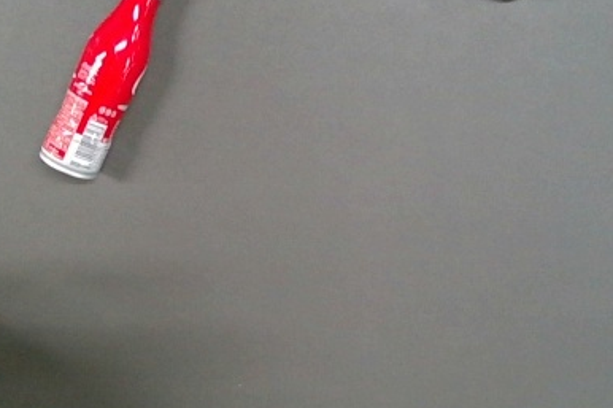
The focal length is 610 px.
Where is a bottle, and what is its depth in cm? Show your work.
Position in the image: (111, 64)
Endpoints: (81, 56), (139, 82)
Size in the image = √((139 − 81)² + (82 − 56)²) = 64 px
Real size ≈ 5.1 cm
Distance from the camera = focal length × real size ÷ size in the image = 610 × 5.1 ÷ 64 = 48.6 cm
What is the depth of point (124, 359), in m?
0.602
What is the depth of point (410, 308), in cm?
59.0
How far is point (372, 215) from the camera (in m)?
0.570
